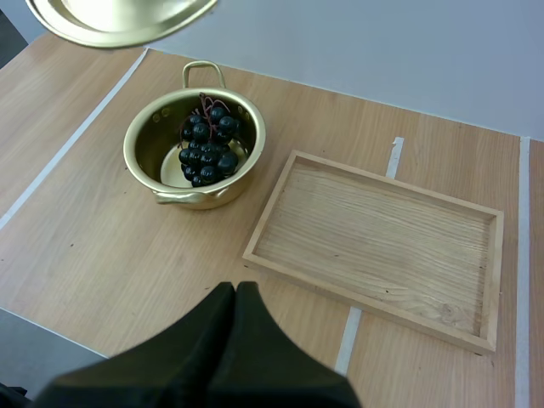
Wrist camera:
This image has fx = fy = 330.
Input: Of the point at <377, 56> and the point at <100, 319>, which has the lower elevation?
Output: point at <100, 319>
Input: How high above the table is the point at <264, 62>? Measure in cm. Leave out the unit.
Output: 2.2
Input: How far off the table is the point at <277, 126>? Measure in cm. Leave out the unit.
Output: 0.0
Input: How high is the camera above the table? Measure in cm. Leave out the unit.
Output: 36.3
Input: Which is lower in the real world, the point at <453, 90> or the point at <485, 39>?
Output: point at <453, 90>
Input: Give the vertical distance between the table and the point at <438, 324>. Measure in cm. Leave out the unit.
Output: 2.2
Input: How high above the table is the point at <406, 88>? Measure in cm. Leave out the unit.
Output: 3.5
